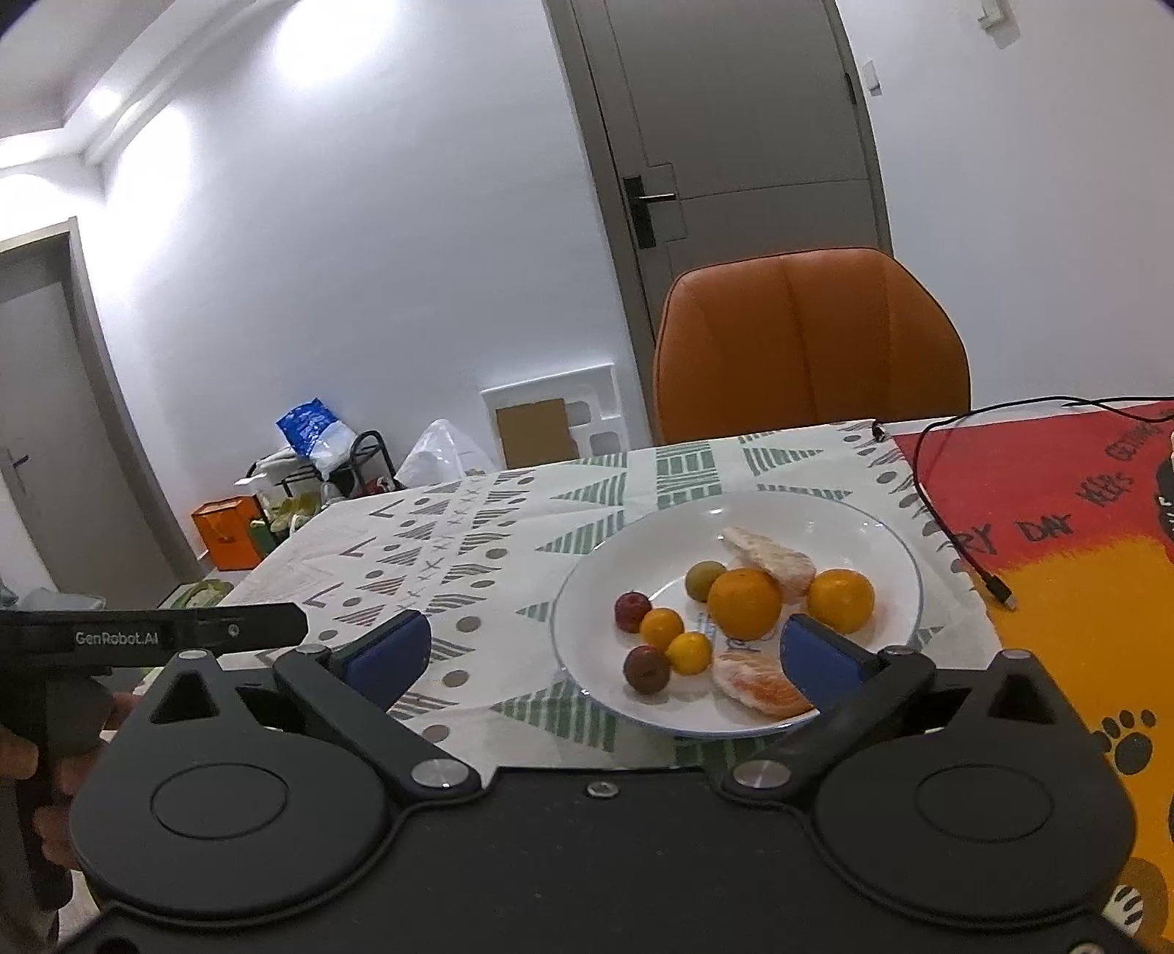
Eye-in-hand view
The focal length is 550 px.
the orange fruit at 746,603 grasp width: 4.0 centimeters.
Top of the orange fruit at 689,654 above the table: 2.7 centimeters.
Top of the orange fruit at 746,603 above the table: 4.2 centimeters.
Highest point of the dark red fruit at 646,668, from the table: 2.8 centimeters.
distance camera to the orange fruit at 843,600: 26.4 centimeters.
